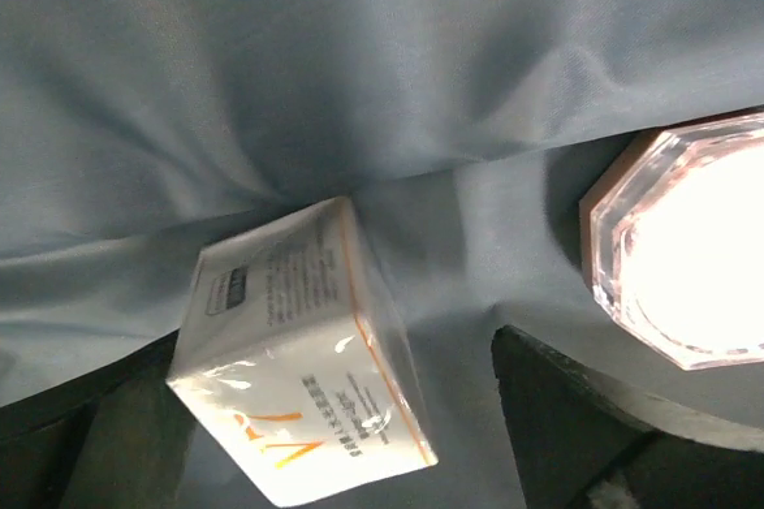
The sideways correction needed to align the end effector with the octagonal jar is 8.4 cm right.
The distance from the fingertips to the box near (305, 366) is 4.8 cm.
